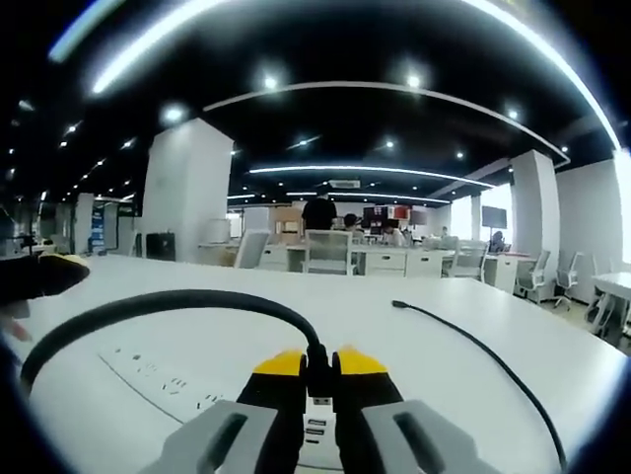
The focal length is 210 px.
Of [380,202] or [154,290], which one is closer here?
[154,290]

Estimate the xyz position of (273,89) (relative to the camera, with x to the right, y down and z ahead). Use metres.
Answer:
(-0.553, -1.961, 1.955)

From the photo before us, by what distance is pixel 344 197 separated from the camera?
18.725ft

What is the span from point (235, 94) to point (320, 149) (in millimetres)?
2421

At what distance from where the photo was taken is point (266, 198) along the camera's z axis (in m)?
5.582

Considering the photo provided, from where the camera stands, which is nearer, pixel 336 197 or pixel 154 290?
pixel 154 290

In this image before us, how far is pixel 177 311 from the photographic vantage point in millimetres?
293

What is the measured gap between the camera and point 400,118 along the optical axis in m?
2.812

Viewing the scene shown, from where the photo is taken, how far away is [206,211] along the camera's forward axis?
258.2 cm

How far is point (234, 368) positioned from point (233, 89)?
10.802 feet

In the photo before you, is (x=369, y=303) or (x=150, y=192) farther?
(x=150, y=192)

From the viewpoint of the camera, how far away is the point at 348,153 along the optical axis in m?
4.434

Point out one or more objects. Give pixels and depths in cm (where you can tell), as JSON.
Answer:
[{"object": "black USB plug", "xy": [317, 380], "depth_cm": 8.4}, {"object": "white desk", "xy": [512, 325]}, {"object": "power strip", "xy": [167, 377], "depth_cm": 13.0}]

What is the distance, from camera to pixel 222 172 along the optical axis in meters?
2.824

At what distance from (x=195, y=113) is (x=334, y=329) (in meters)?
3.192

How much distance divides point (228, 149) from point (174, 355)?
136.81 inches

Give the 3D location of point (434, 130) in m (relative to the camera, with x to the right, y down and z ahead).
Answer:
(2.133, -2.190, 2.957)

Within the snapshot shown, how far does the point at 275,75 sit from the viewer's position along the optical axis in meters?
1.965
